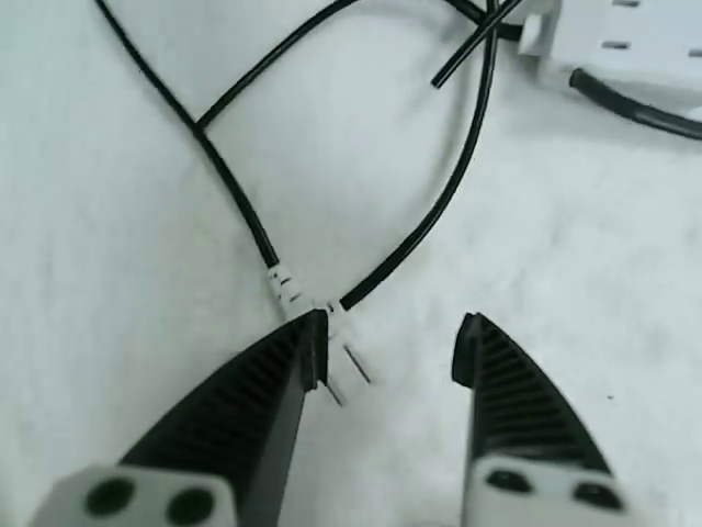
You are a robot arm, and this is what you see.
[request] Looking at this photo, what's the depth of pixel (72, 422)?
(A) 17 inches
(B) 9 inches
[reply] (B) 9 inches
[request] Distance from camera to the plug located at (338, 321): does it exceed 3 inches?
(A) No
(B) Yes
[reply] (B) Yes
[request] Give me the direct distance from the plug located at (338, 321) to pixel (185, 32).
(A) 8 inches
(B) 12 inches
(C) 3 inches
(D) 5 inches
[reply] (D) 5 inches
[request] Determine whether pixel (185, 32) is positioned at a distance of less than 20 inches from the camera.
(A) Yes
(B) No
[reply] (A) Yes
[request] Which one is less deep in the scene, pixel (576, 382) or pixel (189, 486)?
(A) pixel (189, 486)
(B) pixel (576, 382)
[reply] (A) pixel (189, 486)
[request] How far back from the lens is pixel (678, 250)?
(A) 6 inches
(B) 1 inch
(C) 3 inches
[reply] (A) 6 inches
